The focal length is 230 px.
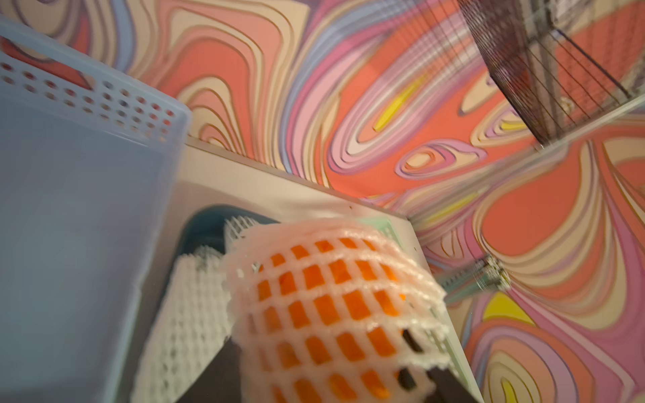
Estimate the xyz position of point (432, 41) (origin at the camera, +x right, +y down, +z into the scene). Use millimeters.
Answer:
(176, -237, 365)

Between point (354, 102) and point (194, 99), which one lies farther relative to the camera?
point (354, 102)

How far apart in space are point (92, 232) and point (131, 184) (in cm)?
6.8

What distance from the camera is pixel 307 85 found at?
1.242ft

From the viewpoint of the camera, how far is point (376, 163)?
0.574 m

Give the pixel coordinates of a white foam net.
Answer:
(331, 307)

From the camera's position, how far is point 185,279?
0.189 meters

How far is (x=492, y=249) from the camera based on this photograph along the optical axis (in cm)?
66.1

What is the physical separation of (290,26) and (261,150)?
217 millimetres

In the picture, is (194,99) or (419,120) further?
(419,120)

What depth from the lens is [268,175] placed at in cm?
45.1

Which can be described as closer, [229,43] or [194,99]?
[229,43]

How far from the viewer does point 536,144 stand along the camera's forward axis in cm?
61.8

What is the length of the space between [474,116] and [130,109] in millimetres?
630

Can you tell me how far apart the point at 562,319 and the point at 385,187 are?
1.655 ft

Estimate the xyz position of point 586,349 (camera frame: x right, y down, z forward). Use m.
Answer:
(0.580, 0.314, 0.497)

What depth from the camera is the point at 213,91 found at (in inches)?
13.76

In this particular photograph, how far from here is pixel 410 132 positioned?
517 mm
